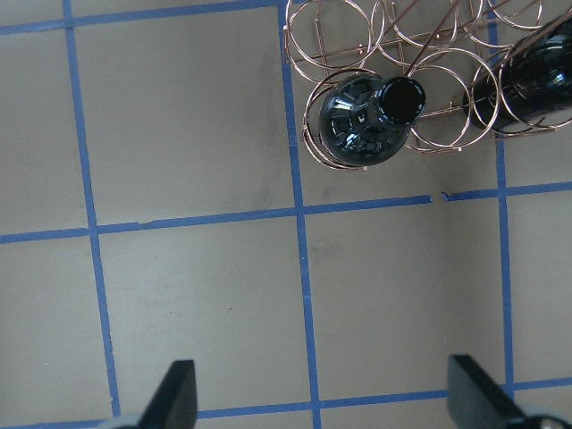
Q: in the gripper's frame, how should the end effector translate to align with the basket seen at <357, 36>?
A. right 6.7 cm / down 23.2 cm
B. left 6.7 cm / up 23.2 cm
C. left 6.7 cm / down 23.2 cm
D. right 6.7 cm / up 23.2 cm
D.
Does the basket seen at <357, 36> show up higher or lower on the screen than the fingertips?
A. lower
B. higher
B.
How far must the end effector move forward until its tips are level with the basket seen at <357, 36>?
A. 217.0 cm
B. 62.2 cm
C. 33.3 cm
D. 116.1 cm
C.
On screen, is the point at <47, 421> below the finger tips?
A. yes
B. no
A.
